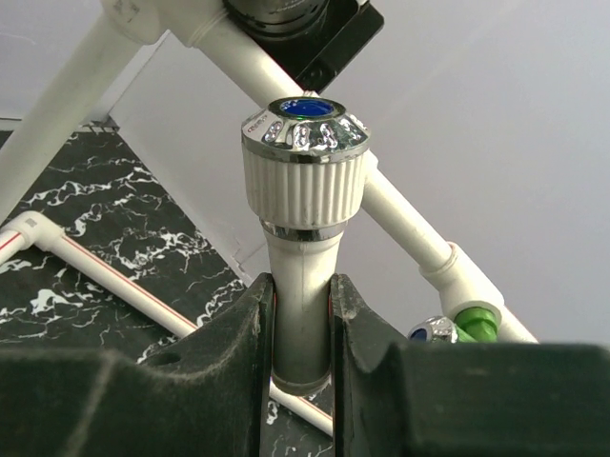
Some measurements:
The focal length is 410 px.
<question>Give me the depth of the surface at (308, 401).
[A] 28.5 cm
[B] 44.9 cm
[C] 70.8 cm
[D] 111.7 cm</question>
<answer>[C] 70.8 cm</answer>
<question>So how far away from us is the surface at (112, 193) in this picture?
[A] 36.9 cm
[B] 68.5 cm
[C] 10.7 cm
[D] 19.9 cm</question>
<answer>[B] 68.5 cm</answer>
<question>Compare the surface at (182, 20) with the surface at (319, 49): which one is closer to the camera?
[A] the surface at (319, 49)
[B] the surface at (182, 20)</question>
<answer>[B] the surface at (182, 20)</answer>
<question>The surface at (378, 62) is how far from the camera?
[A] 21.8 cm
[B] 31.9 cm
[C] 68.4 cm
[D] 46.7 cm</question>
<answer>[C] 68.4 cm</answer>
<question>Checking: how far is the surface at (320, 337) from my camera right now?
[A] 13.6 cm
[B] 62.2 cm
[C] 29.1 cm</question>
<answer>[A] 13.6 cm</answer>
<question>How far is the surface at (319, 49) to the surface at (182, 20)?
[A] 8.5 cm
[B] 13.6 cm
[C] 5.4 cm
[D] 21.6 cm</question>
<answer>[A] 8.5 cm</answer>
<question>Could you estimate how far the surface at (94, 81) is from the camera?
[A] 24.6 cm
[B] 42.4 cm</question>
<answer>[A] 24.6 cm</answer>
